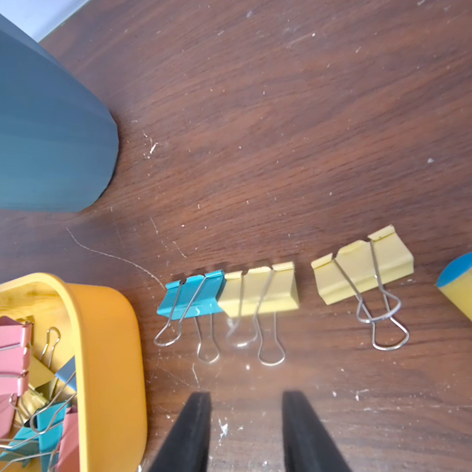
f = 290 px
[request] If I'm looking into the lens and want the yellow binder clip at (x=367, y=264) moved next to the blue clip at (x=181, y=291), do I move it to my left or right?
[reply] right
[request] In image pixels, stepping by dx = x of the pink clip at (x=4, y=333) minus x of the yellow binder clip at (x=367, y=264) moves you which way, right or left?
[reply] left
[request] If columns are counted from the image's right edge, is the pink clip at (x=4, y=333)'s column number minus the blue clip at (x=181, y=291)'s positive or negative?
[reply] positive
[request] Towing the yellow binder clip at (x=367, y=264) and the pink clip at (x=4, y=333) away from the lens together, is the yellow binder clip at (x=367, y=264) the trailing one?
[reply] yes
